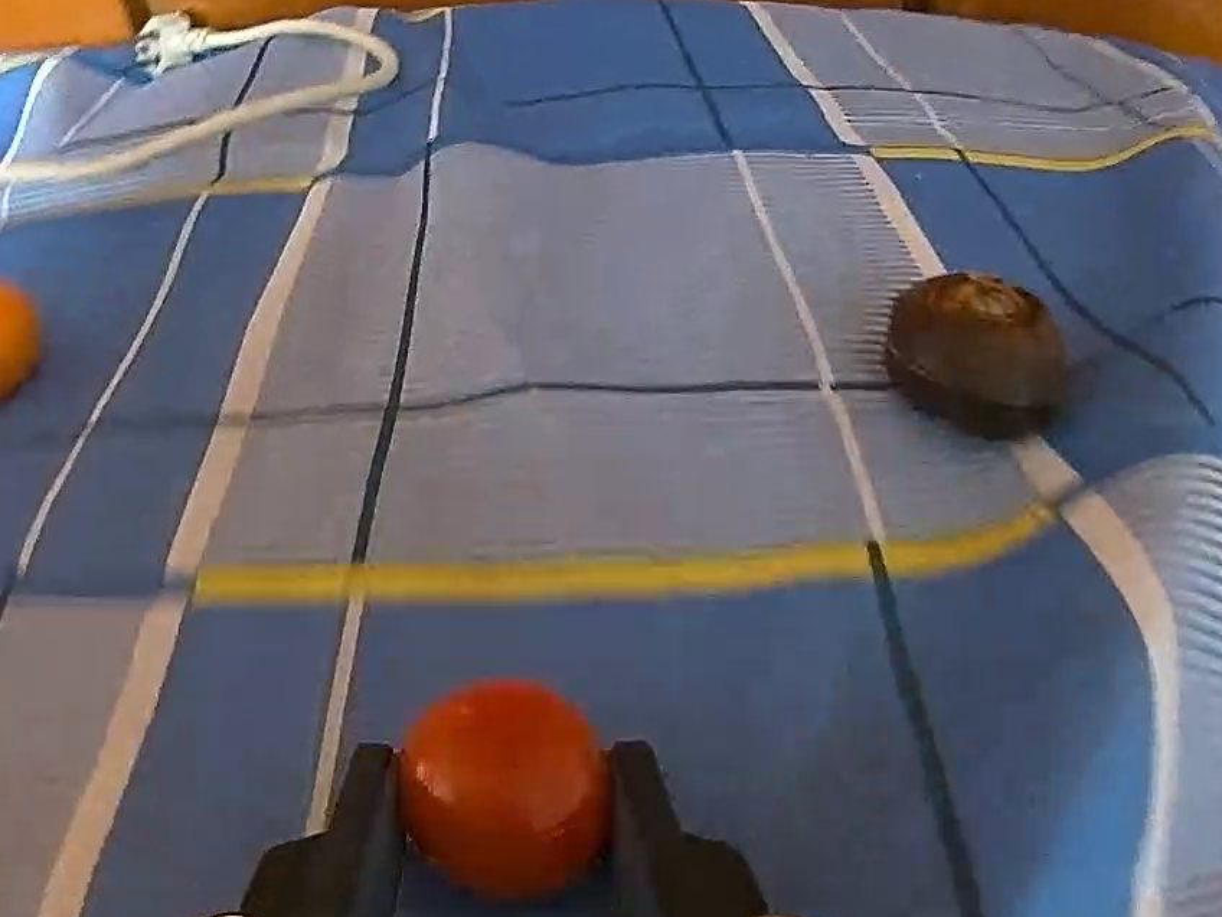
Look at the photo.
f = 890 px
Which would a lidar pulse from the camera bounce back from later: the dark fruit located at <977, 352> or the red tomato located at <506, 785>? Return JSON.
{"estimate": "the dark fruit"}
Pushing the red tomato located at <506, 785> in a straight line until it touches the dark fruit located at <977, 352>: which way does the red tomato located at <506, 785> travel in the camera's view, left or right? Return JSON.
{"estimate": "right"}
If the picture were gradually cropped from its left side, which of the dark fruit located at <977, 352> or the red tomato located at <506, 785> would survive longer? Return JSON.
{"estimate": "the dark fruit"}
Suppose the dark fruit located at <977, 352> were placed in the red tomato located at <506, 785>'s spot. Would it appear larger in the camera image than it does now? Return JSON.
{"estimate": "yes"}
